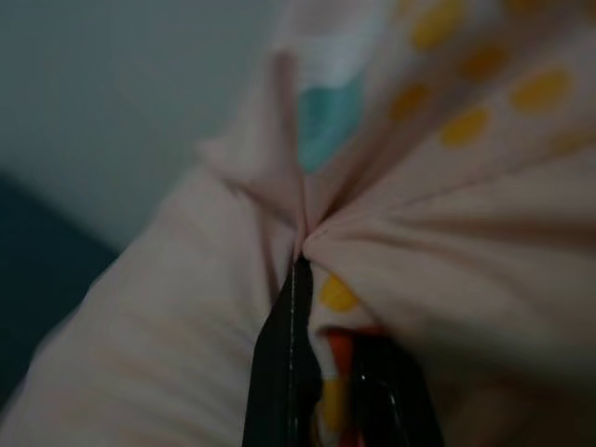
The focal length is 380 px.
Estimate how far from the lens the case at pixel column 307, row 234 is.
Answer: 9.4 centimetres
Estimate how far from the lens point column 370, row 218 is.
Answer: 7.9 centimetres
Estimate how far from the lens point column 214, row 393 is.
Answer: 9.5 centimetres
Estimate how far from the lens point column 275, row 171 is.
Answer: 10.3 centimetres
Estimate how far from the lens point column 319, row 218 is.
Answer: 9.3 centimetres
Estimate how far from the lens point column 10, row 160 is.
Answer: 89.9 centimetres
